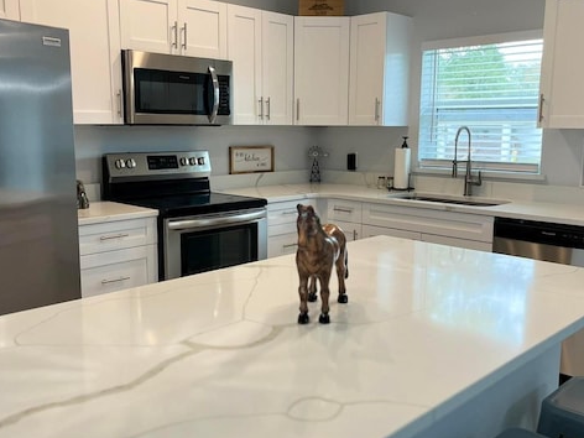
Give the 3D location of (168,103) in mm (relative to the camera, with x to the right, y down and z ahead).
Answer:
(-755, -709, 3524)

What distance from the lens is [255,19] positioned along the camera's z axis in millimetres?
3998

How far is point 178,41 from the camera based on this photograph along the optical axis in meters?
3.57

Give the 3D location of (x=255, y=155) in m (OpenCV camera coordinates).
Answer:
(-0.29, -0.51, 4.59)

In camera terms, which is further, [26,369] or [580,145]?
[580,145]

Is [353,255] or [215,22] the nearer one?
[353,255]

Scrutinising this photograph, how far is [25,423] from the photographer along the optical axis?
894 millimetres

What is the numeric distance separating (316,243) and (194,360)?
37cm

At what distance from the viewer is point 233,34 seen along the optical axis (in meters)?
3.87

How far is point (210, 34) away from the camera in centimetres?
373

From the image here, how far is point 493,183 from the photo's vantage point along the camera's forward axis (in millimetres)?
4074

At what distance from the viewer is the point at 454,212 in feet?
11.6

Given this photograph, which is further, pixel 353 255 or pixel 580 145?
pixel 580 145

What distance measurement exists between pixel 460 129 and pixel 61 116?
2.75 metres

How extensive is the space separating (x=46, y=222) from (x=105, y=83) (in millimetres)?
1023

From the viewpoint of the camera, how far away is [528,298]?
5.19 ft

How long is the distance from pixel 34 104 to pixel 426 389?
217cm

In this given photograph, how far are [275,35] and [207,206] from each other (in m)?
1.51

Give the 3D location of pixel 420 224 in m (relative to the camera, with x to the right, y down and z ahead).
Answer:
(0.83, 0.04, 3.74)

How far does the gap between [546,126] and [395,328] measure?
2560mm

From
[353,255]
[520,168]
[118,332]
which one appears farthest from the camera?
[520,168]

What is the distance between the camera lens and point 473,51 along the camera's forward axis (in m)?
4.12

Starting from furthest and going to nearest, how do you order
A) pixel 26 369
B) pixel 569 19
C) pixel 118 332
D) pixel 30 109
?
pixel 569 19, pixel 30 109, pixel 118 332, pixel 26 369
